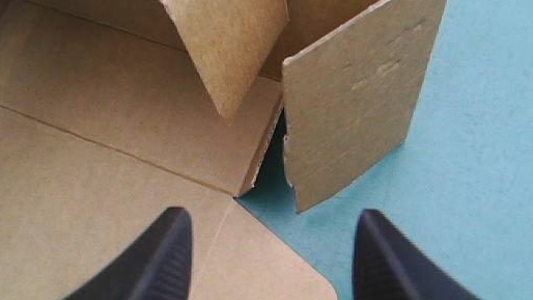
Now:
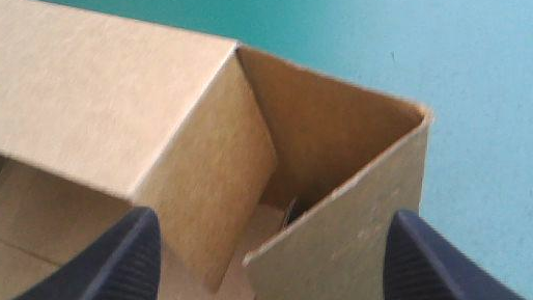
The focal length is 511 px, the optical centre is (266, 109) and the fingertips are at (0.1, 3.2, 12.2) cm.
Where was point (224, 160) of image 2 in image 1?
out of view
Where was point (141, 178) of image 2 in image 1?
out of view
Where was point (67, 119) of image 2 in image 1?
out of view
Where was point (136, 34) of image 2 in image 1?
out of view
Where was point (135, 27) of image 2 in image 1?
out of view
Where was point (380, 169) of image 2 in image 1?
out of view
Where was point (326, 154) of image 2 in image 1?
[341, 6]
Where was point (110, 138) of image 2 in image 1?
out of view
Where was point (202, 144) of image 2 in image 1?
out of view
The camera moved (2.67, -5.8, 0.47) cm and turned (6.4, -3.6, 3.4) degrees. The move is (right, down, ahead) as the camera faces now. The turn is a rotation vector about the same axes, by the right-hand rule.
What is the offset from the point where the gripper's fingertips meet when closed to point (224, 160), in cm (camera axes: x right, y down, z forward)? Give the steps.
Match in image 1: out of view, so can't triangulate
Estimated depth ≈ 28.9 cm
Right of the camera = (x − centre x) × depth ÷ focal length = (224 − 266) × 28.9 ÷ 511 = -2.4 cm
Down from the camera = (y − centre y) × depth ÷ focal length = (160 − 109) × 28.9 ÷ 511 = 2.9 cm
From the fingertips = (right, down, depth) − fingertips = (-2.4, 2.9, 28.9) − (0.1, 3.2, 12.2) = (-2.5, -0.3, 16.7) cm
Would the fingertips close on that exact spot? no
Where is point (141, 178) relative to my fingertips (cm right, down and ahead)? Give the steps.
Match in image 1: out of view, so can't triangulate
Estimated depth ≈ 22.5 cm
Right of the camera = (x − centre x) × depth ÷ focal length = (141 − 266) × 22.5 ÷ 511 = -5.5 cm
Down from the camera = (y − centre y) × depth ÷ focal length = (178 − 109) × 22.5 ÷ 511 = 3.0 cm
From the fingertips = (right, down, depth) − fingertips = (-5.5, 3.0, 22.5) − (0.1, 3.2, 12.2) = (-5.6, -0.2, 10.3) cm
Would the fingertips close on that exact spot? no
